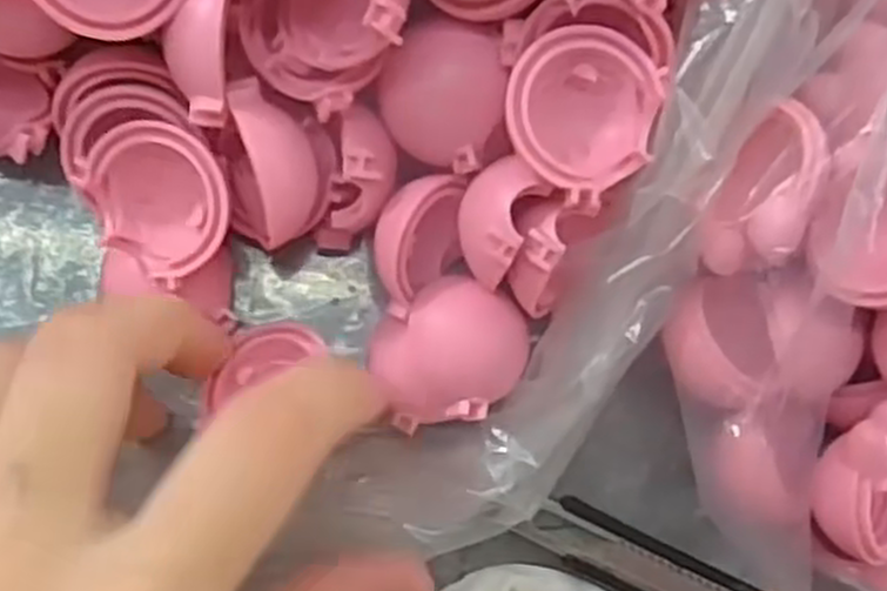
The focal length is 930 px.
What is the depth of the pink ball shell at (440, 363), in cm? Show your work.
Opposite edges: (369, 353), (530, 353)
Actual span ≈ 3.5 cm
Span in the image = 530 − 369 = 161 px
Distance = focal length × actual span ÷ span in the image = 930 × 3.5 ÷ 161 = 20.2 cm
